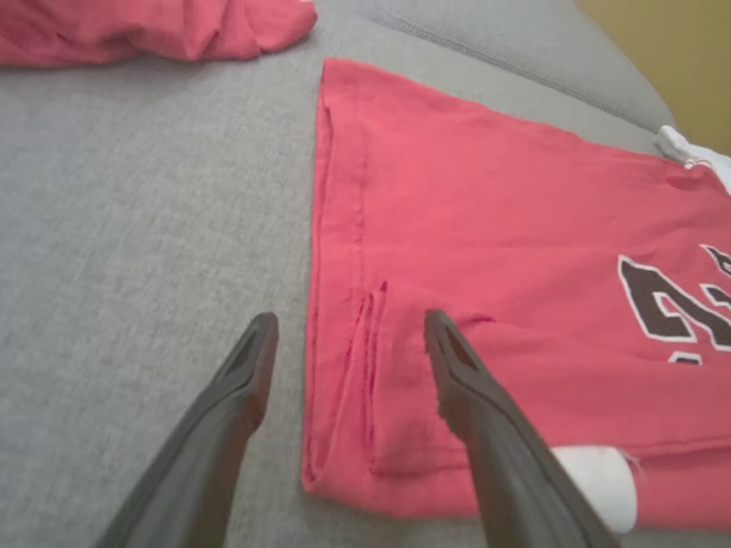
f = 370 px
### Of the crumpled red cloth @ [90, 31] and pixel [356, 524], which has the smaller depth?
pixel [356, 524]

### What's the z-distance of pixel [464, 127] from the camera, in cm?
21.8 cm

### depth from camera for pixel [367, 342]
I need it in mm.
119 mm

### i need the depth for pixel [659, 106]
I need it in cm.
60.6 cm

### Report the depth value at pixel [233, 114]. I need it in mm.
170 mm

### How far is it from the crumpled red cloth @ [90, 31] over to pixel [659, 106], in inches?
29.9 in

